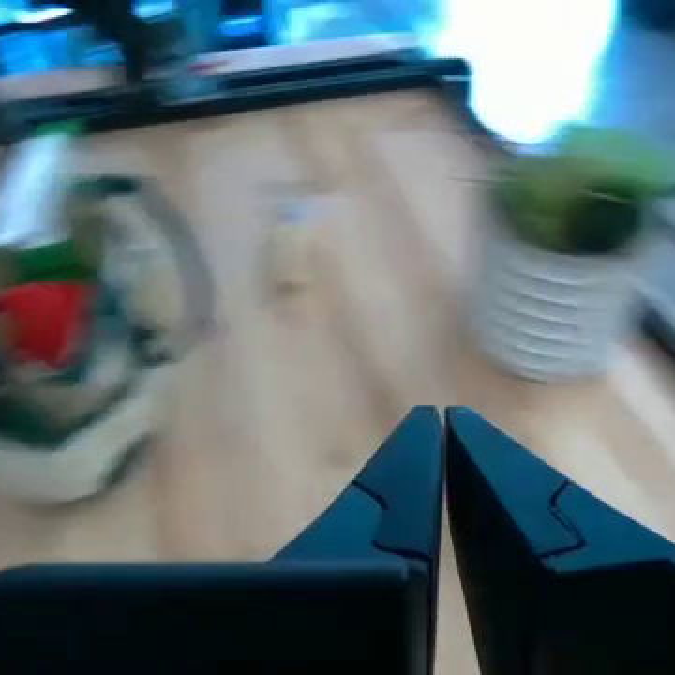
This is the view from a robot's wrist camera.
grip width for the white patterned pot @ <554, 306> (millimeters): 118
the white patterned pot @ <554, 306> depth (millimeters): 412
